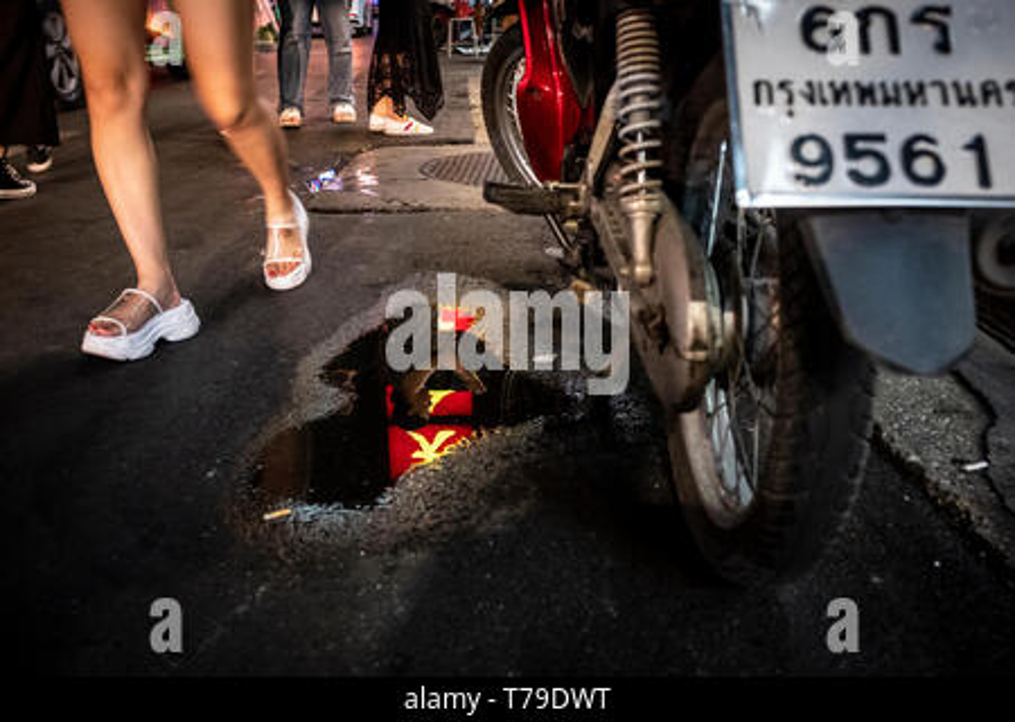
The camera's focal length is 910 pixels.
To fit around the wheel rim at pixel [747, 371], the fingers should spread 2.2 inches.
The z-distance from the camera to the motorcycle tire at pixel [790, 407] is 36.2 inches.
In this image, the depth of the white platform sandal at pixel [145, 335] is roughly 62.8 inches.
